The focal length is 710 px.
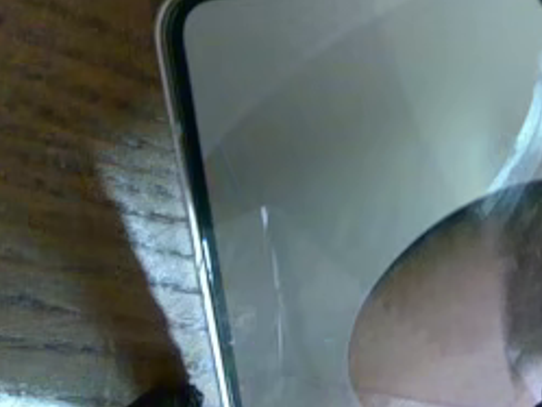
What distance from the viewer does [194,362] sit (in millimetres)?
96

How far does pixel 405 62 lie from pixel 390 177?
0.01m

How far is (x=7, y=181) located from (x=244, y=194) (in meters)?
0.02

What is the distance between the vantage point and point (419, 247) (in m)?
0.08

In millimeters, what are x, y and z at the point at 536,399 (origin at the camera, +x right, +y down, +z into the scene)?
(41, 30, 106)

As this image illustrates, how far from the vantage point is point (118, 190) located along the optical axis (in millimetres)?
79

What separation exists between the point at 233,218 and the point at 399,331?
2.9cm

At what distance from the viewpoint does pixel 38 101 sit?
72 millimetres

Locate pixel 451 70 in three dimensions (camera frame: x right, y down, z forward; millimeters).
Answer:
(19, -14, 70)

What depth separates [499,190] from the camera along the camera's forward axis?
81mm

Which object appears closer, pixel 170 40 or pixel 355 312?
pixel 170 40

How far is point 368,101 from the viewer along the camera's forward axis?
0.231ft

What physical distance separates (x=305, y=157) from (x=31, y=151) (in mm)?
27

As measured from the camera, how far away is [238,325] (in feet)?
0.28

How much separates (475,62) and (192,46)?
0.093 ft

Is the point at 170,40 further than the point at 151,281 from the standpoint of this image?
No

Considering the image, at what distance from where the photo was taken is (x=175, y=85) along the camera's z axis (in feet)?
0.22

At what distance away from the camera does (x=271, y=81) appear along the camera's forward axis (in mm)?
67

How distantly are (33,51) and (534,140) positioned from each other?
53 millimetres

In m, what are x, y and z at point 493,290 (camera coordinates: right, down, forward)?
(0.029, 0.011, 0.090)

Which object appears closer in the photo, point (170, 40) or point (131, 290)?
point (170, 40)
